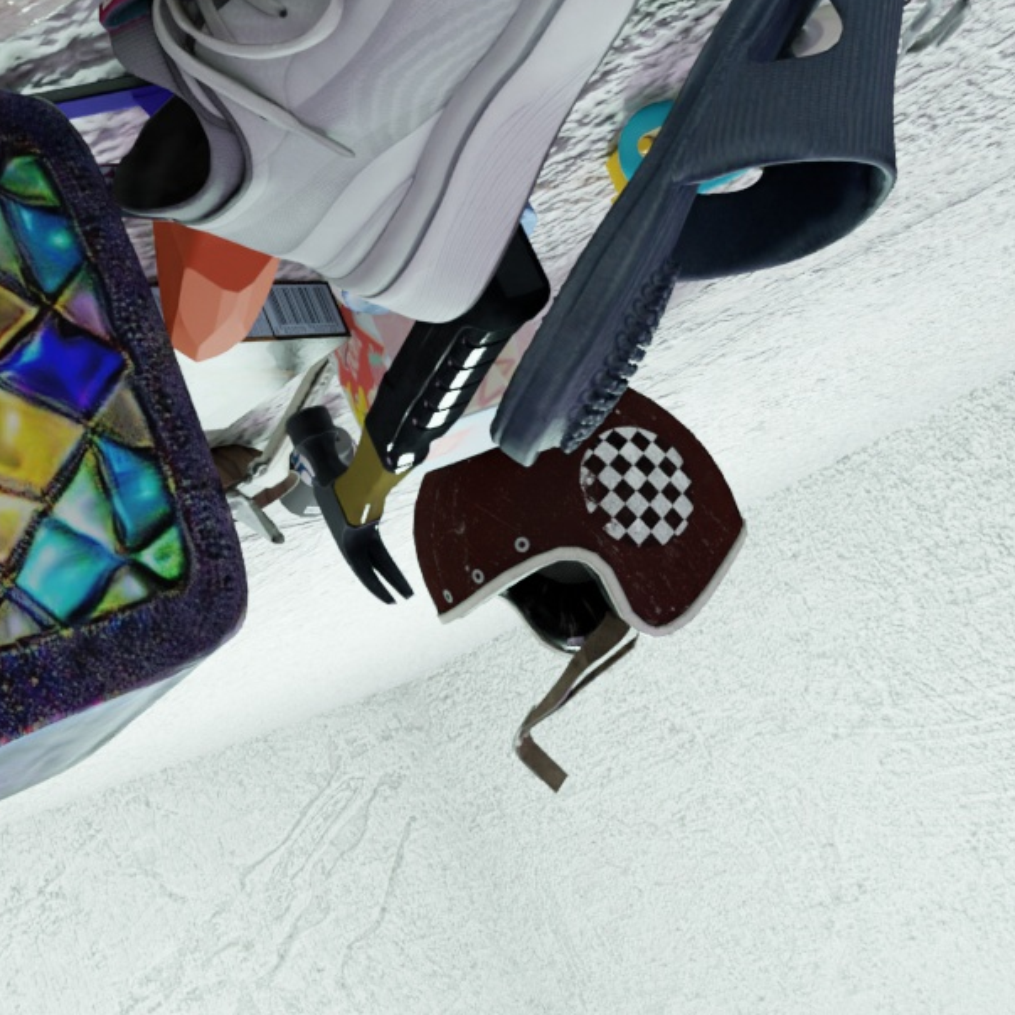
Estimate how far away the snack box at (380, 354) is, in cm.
78.0
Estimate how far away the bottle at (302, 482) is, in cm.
102.3
